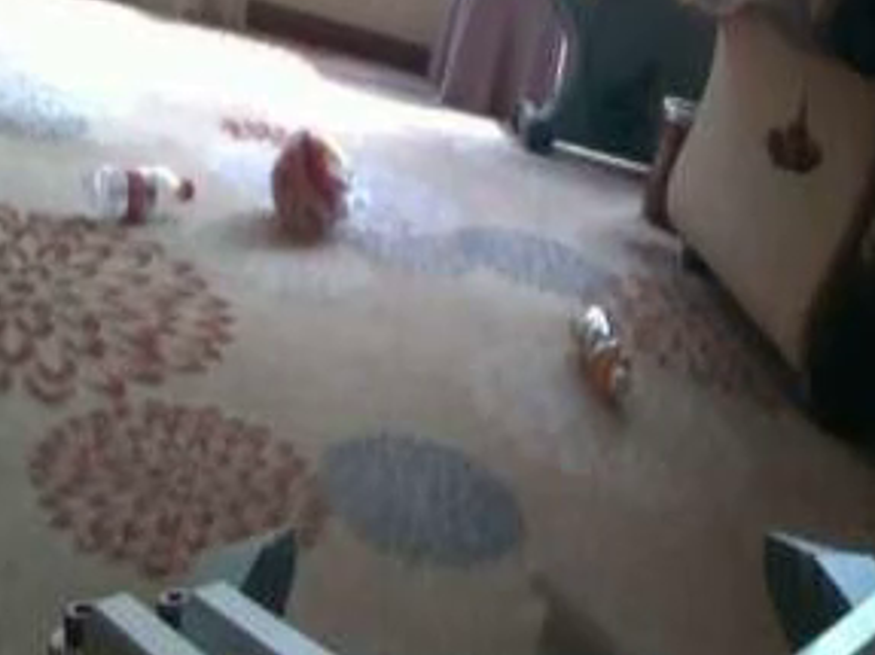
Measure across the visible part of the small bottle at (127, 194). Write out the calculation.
True size ~ 18.2 cm
Edges: (89, 194), (193, 194)
Size in pixels = 193 - 89 = 104 px
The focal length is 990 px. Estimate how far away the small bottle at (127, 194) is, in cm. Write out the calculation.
Distance from the camera = focal length * true size / size in pixels = 990 * 18.2 / 104 = 173.2 cm
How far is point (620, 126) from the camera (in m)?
3.32
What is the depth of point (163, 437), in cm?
109.6
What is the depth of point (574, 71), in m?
3.28
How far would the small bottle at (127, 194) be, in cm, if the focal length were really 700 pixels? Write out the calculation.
Distance from the camera = focal length * true size / size in pixels = 700 * 18.2 / 104 = 122.5 cm
